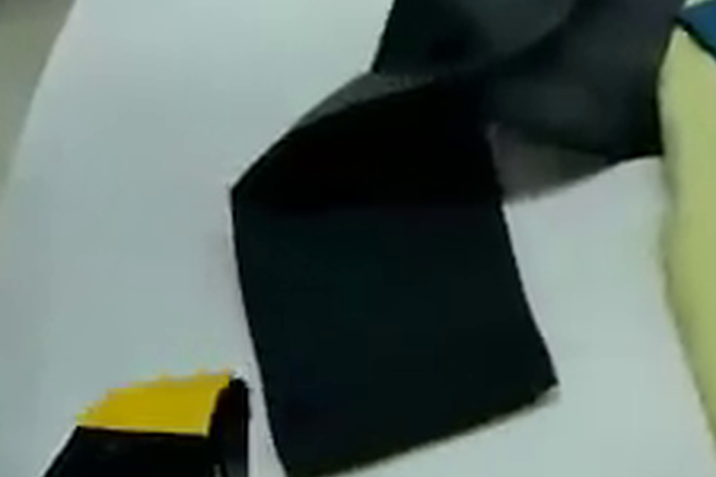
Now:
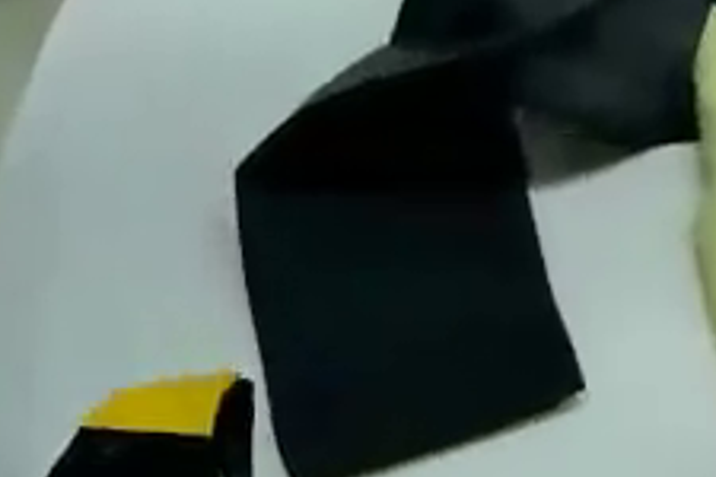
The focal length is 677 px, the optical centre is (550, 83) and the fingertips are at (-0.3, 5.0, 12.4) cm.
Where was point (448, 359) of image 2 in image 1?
[431, 362]
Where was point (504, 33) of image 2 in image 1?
[476, 58]
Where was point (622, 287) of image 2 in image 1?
[593, 293]
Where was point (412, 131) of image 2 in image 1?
[393, 151]
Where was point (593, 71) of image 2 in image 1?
[561, 90]
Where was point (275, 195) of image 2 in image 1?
[268, 213]
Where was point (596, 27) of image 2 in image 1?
[563, 48]
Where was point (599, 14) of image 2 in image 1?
[566, 36]
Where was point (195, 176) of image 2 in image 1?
[192, 198]
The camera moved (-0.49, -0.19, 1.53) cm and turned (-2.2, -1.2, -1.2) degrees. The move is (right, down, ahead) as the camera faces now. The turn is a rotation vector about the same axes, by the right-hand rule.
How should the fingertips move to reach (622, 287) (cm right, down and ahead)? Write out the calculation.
Match in image 1: (593, 293)
Lens distortion: small
With the camera's turn undone = (593, 293) rotated by (2.2, 1.2, 1.2) degrees = (603, 266)
Parallax in y = 266 - 287 = -21 px
Pixels from centre = 266 - 83 = 183 px
Depth = (focal length · move down - pixels from centre · move ahead) / parallax = (677 · (-0.19) - 183 · 1.53) / (-21) = (-128.63 - 279.99) / (-21) = -408.62 / (-21) = 19.5 cm
Right of the camera ≈ 2.1 cm
Down from the camera ≈ 6.1 cm
Offset = (right, down, depth) - fingertips = (2.1, 6.1, 19.5) - (-0.3, 5.0, 12.4) = (2.4, 1.1, 7.1) cm
Between the fingers? no
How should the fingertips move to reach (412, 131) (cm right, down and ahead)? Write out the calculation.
Match in image 1: (393, 151)
Lens distortion: too large to triangulate
Estimated depth ≈ 20.8 cm
Right of the camera = (x - centre x) · depth / focal length = (412 - 550) · 20.8 / 677 = -4.2 cm
Down from the camera = (y - centre y) · depth / focal length = (131 - 83) · 20.8 / 677 = 1.5 cm
Offset = (right, down, depth) - fingertips = (-4.2, 1.5, 20.8) - (-0.3, 5.0, 12.4) = (-3.9, -3.5, 8.4) cm
Between the fingers? no
